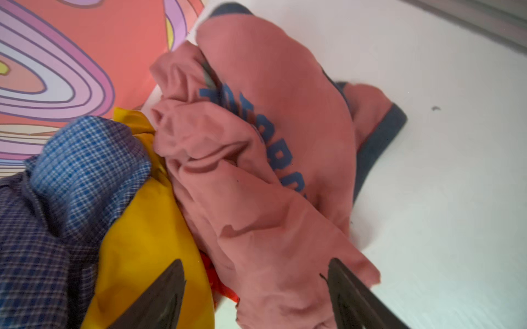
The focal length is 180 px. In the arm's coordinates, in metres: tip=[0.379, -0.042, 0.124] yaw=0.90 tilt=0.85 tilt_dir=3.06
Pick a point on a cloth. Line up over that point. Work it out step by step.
Cloth: pixel (63, 201)
Spot straight below the gripper: (281, 253)
Gap right in the image ≈ -0.208 m
Gap up in the image ≈ 0.034 m
Image right, in the arm's axes = (cos(yaw), sin(yaw)) = (cos(0.90), sin(0.90)) = (0.622, 0.783)
Image up, in the arm's axes = (-sin(yaw), cos(yaw)) = (-0.783, 0.622)
Move = gap right × image right + gap up × image up = -0.208 × (0.622, 0.783) + 0.034 × (-0.783, 0.622) = (-0.156, -0.142) m
Goal = tip + move = (0.379, -0.042) + (-0.156, -0.142) = (0.223, -0.184) m
Distance to move = √((-0.156)² + (-0.142)²) = 0.211 m
Lined up already (within 0.02 m)? 0.211 ≥ 0.02, so no
